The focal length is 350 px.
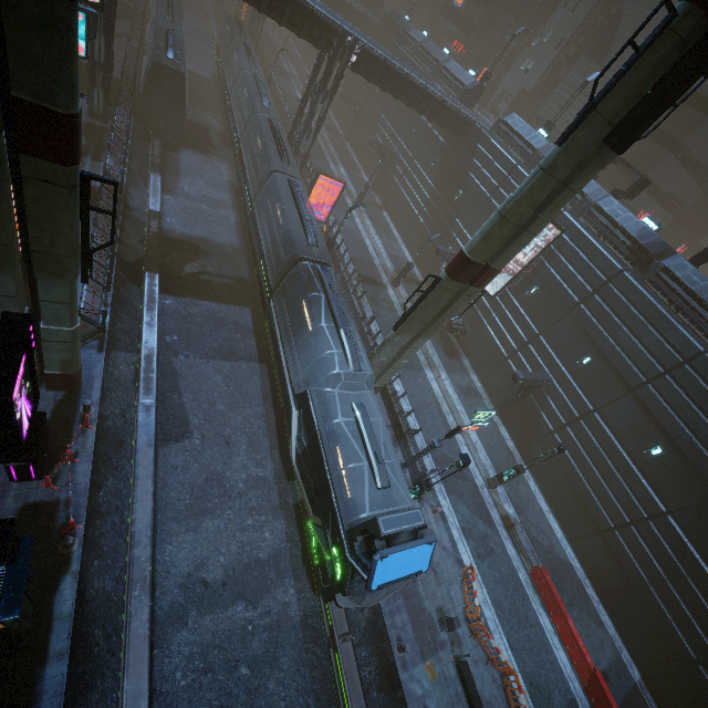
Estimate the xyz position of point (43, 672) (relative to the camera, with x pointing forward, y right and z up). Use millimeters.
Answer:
(9102, -7978, -8177)

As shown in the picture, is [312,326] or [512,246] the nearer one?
[512,246]

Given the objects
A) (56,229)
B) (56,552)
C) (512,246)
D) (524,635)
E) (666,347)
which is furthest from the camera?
(666,347)

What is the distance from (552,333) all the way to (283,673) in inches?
922

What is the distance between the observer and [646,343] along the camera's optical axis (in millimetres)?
19578

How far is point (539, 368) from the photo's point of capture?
80.1ft

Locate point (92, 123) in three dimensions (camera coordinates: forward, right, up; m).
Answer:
(23.58, -17.43, 15.36)

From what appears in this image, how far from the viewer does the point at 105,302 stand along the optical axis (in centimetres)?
1617

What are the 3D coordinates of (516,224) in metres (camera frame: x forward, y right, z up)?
(12.70, 5.82, 4.66)

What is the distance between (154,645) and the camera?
11164 mm

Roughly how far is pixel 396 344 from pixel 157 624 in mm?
13765

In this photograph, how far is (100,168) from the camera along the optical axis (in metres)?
21.3

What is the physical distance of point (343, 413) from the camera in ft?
51.5

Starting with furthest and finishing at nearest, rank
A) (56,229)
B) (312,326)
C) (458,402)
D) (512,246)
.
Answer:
(458,402) > (312,326) > (512,246) > (56,229)

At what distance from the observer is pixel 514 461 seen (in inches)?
960

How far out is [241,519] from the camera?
48.0 ft

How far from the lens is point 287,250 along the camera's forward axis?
19906 millimetres

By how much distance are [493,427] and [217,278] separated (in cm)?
2151

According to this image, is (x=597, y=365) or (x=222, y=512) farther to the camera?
(x=597, y=365)

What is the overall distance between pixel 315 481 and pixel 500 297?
824 inches

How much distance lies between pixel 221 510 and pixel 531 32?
196ft

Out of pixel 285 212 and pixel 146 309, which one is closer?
pixel 146 309

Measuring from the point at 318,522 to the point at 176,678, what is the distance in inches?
240
